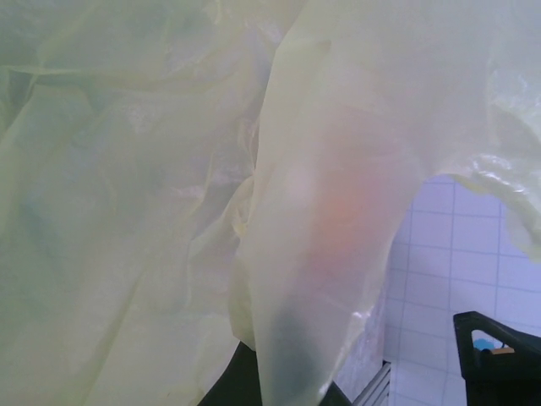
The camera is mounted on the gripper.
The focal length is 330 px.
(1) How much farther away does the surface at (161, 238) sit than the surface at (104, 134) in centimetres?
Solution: approx. 3.4 cm
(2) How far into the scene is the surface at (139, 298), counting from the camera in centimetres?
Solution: approx. 22.1 cm
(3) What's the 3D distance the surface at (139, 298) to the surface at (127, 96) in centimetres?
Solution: approx. 13.2 cm
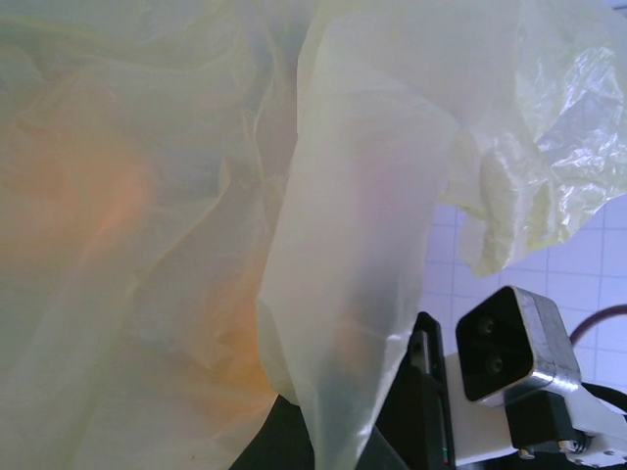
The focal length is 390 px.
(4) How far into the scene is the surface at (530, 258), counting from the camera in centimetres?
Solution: approx. 71.5 cm
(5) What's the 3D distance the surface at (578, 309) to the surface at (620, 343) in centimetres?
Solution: approx. 8.2 cm
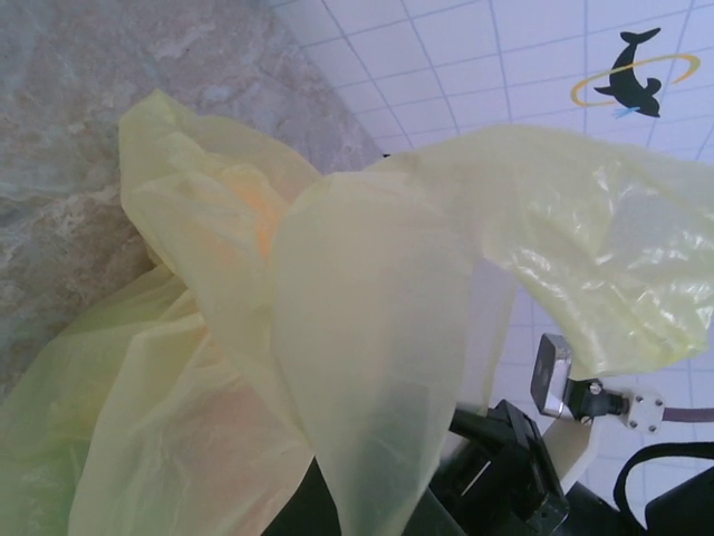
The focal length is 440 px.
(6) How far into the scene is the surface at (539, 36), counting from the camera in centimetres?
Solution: approx. 45.2 cm
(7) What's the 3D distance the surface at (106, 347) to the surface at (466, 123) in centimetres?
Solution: approx. 53.7 cm
